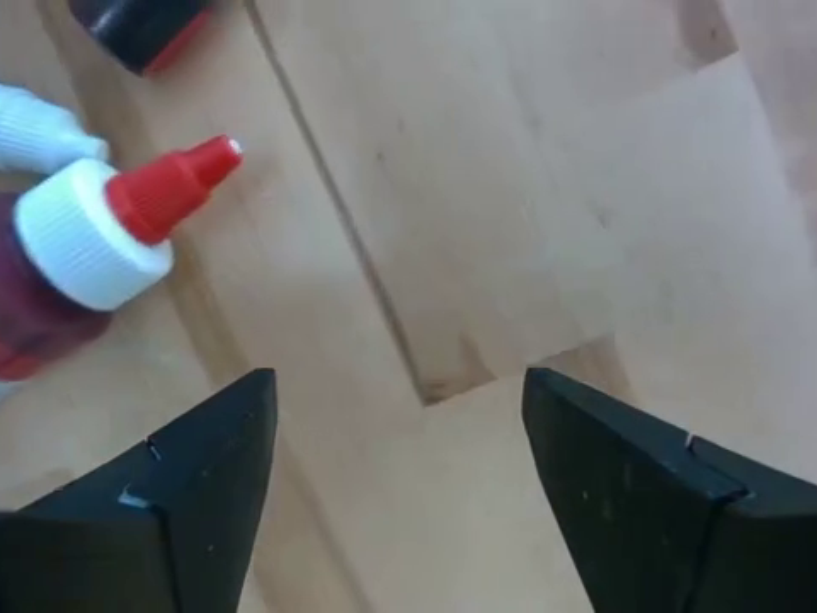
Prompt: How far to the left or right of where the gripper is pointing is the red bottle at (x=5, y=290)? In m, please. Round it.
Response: Estimate: 0.07 meters to the left.

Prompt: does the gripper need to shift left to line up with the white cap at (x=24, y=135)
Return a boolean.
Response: true

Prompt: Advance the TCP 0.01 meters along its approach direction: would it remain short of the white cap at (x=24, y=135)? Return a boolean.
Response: true

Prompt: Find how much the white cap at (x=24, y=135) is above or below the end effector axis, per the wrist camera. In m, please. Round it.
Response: 0.05 meters up in the wrist view.

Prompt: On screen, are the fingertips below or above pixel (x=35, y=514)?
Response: The fingertips appear above pixel (x=35, y=514) in the image.

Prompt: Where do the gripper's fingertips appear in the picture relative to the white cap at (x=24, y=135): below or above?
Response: The gripper's fingertips appear below the white cap at (x=24, y=135) in the picture.

